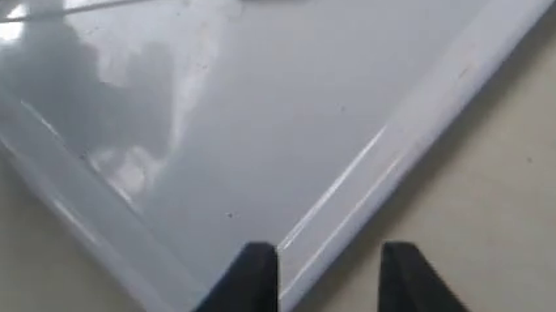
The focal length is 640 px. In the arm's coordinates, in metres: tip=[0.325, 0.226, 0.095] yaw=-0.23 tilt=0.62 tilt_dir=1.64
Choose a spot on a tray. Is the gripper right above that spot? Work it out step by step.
Tray: at (187, 119)
Where the gripper would land: (388, 281)
Gap right in the picture ≈ -0.078 m
Gap up in the picture ≈ 0.060 m
Picture right, in the arm's axes = (cos(yaw), sin(yaw)) = (cos(-0.23), sin(-0.23)) = (0.974, -0.228)
Picture up, in the arm's axes = (-sin(yaw), cos(yaw)) = (0.228, 0.974)
Move = gap right × picture right + gap up × picture up = -0.078 × (0.974, -0.228) + 0.060 × (0.228, 0.974) = (-0.062, 0.076) m
New position = tip + move = (0.325, 0.226) + (-0.062, 0.076) = (0.263, 0.302) m
Distance to move = √((-0.062)² + 0.076²) = 0.098 m
Lined up (within 0.02 m)? 0.098 ≥ 0.02, so no
